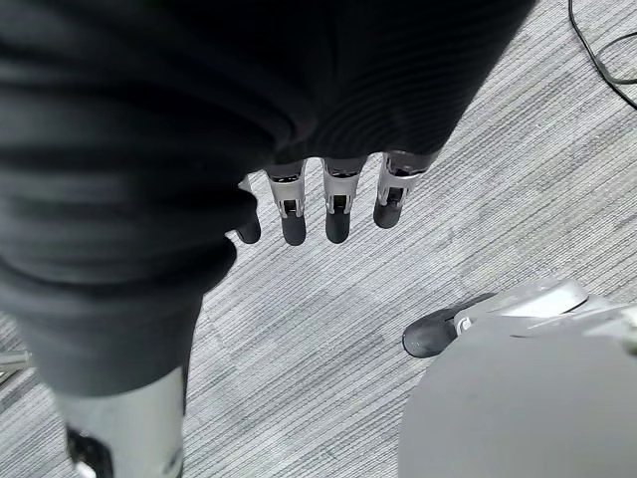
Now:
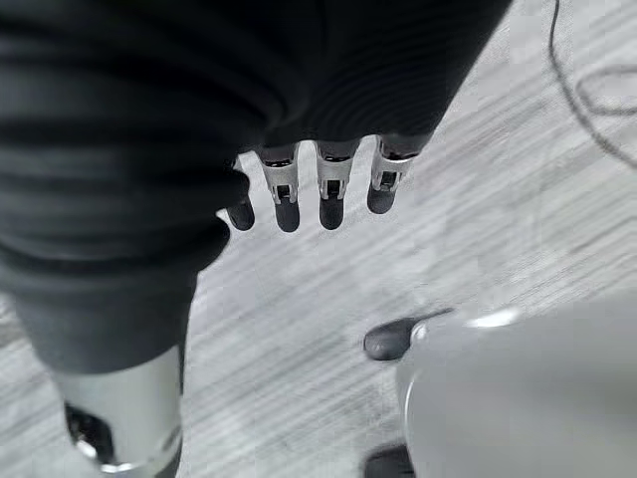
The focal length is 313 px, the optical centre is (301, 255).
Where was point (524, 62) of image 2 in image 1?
[541, 37]
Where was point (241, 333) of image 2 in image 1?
[277, 340]
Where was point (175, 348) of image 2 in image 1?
on the gripper
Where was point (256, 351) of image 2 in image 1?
[293, 358]
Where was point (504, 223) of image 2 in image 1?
[541, 204]
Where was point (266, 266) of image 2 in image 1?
[295, 272]
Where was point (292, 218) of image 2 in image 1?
moved
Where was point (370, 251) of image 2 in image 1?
[400, 247]
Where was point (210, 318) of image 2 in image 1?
[244, 328]
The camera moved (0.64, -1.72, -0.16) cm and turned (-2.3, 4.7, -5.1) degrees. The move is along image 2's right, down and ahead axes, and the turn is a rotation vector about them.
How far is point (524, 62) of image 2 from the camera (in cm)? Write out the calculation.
In image 1: (541, 37)
Lens distortion: small
With the camera's turn undone = (541, 37) rotated by (2.3, -4.7, 5.1) degrees = (526, 52)
Parallax in y = 52 − 62 = -10 px
Pixels from centre = 52 − 255 = -203 px
Depth = (focal length × move down − pixels from centre × move ahead) ÷ parallax = (313 × (-1.72) − (-203) × (-0.16)) ÷ (-10) = (-538.36 − 32.48) ÷ (-10) = -570.84 ÷ (-10) = 57.1 cm
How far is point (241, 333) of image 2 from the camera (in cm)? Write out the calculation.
In image 1: (277, 340)
Lens distortion: small
With the camera's turn undone = (277, 340) rotated by (2.3, -4.7, 5.1) degrees = (244, 324)
Parallax in y = 324 − 333 = -9 px, too small to triangulate
Depth ≈ 66.1 cm
